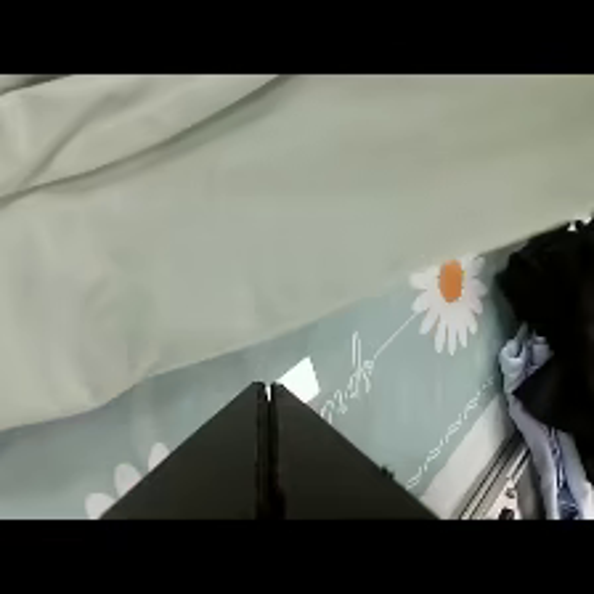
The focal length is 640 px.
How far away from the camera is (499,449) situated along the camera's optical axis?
58.0 cm

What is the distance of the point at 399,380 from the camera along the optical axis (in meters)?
0.47

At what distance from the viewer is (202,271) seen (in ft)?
1.13

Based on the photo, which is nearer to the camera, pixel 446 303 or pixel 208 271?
pixel 208 271

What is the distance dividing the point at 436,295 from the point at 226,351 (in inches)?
8.68

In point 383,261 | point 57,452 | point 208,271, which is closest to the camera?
point 57,452

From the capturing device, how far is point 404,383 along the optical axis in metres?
0.48

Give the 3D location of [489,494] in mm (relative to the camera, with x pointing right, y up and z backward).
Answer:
(182, -161, -545)

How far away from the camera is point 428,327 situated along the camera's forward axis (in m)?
0.50

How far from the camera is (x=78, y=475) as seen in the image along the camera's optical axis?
29.2 centimetres

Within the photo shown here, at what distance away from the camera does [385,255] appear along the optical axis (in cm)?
45.9

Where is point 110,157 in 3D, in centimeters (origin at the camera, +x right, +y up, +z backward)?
(-8.0, 7.2, -30.5)

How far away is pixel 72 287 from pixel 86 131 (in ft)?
0.24

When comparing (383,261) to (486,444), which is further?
(486,444)

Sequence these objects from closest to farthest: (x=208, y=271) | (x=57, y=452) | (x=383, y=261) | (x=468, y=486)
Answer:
(x=57, y=452)
(x=208, y=271)
(x=383, y=261)
(x=468, y=486)

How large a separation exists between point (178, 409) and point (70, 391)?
6.3cm

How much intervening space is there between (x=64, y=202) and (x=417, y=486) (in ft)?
1.12

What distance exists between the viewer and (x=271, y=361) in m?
0.38

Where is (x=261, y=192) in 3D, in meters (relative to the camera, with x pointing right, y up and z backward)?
(-0.009, 0.068, -0.376)

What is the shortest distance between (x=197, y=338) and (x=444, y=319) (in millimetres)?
250

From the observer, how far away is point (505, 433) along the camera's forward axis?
58.7cm

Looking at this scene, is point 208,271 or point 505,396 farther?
point 505,396
